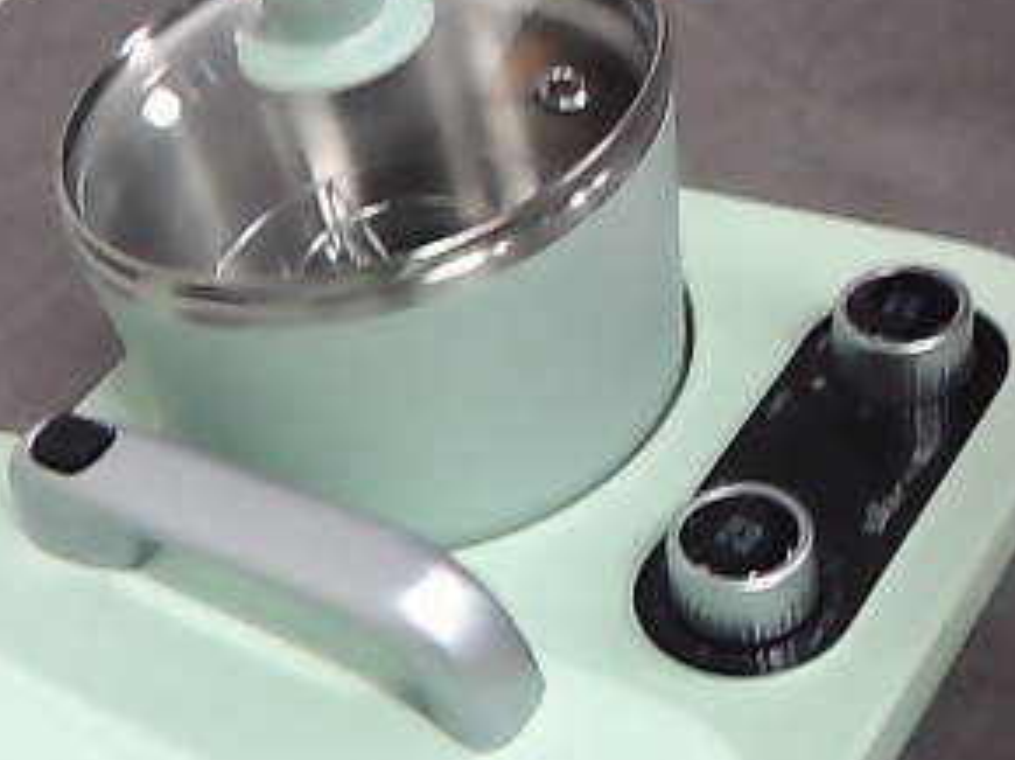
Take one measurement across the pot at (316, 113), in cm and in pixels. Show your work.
Physical size ~ 15.8 cm
Edge pixels: (65, 152), (678, 211)
Apparent size = sqrt((678 - 65)**2 + (211 - 152)**2) = 616 px
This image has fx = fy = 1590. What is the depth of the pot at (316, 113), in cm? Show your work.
Depth = focal length * physical size / apparent size = 1590 * 15.8 / 616 = 40.8 cm
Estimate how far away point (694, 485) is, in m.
0.40
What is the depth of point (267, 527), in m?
0.34
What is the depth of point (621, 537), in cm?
39.9
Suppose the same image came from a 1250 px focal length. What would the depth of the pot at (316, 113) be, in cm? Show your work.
Depth = focal length * physical size / apparent size = 1250 * 15.8 / 616 = 32.1 cm
